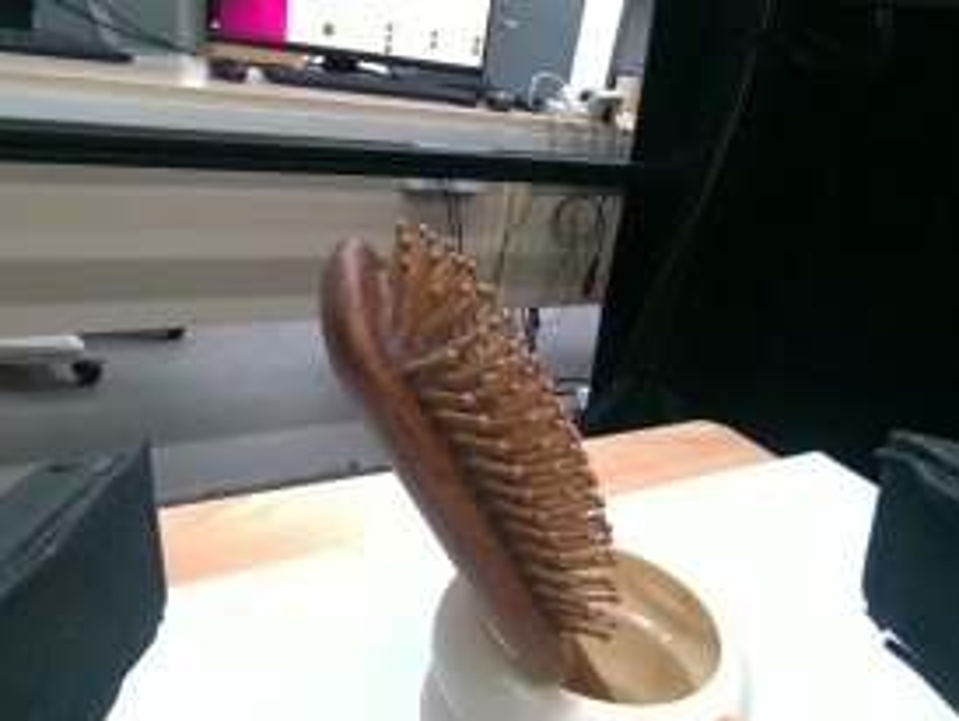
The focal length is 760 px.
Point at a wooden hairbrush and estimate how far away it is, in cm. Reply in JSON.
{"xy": [463, 411], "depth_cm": 16.6}
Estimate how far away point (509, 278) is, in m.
1.689
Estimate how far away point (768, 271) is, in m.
1.454
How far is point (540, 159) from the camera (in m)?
1.219
